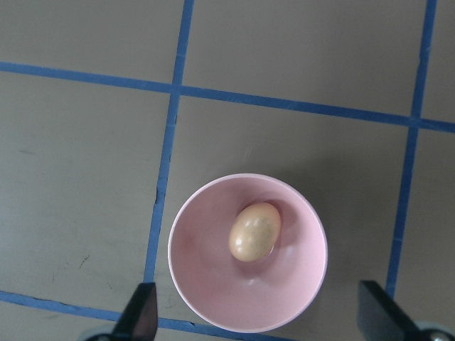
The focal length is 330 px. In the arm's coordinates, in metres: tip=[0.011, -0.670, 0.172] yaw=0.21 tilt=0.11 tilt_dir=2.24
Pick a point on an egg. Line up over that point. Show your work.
Egg: pixel (257, 227)
Where the gripper would land: (250, 234)
Gap right in the image ≈ 0.005 m
Gap up in the image ≈ 0.005 m
Image right, in the arm's axes = (cos(yaw), sin(yaw)) = (cos(0.21), sin(0.21)) = (0.978, 0.208)
Image up, in the arm's axes = (-sin(yaw), cos(yaw)) = (-0.208, 0.978)
Move = gap right × image right + gap up × image up = 0.005 × (0.978, 0.208) + 0.005 × (-0.208, 0.978) = (0.004, 0.006) m
Target = tip + move = (0.011, -0.670) + (0.004, 0.006) = (0.015, -0.664) m
Length of the move = √(0.004² + 0.006²) = 0.007 m
Lined up already (within 0.02 m)? 0.007 < 0.02, so yes
